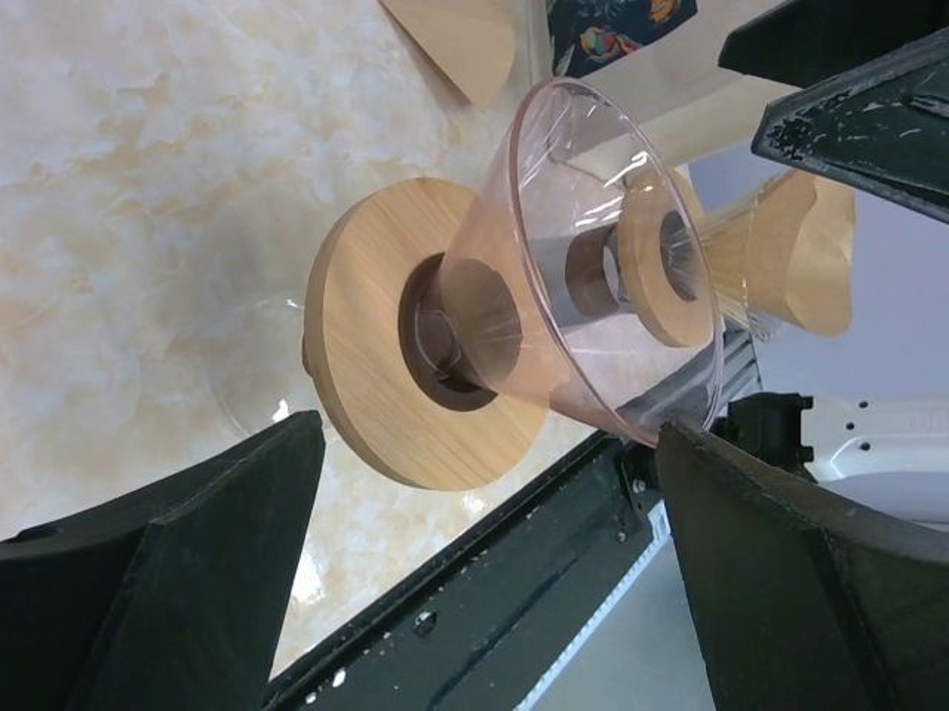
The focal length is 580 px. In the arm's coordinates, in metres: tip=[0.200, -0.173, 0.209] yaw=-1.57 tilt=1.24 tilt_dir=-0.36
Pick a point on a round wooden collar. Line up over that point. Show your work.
Round wooden collar: pixel (426, 445)
Going straight down, the gripper lands at: (366, 440)
Error right in the picture ≈ 0.025 m
Error up in the picture ≈ -0.001 m
Picture right, in the arm's axes = (cos(yaw), sin(yaw)) = (cos(-1.57), sin(-1.57)) = (0.001, -1.000)
Picture up, in the arm's axes = (-sin(yaw), cos(yaw)) = (1.000, 0.001)
Move = error right × picture right + error up × picture up = 0.025 × (0.001, -1.000) + (-0.001) × (1.000, 0.001) = (-0.001, -0.025) m
Goal = tip + move = (0.200, -0.173) + (-0.001, -0.025) = (0.199, -0.198) m
Length of the move = √((-0.001)² + (-0.025)²) = 0.025 m
Lined up already (within 0.02 m)? 0.025 ≥ 0.02, so no
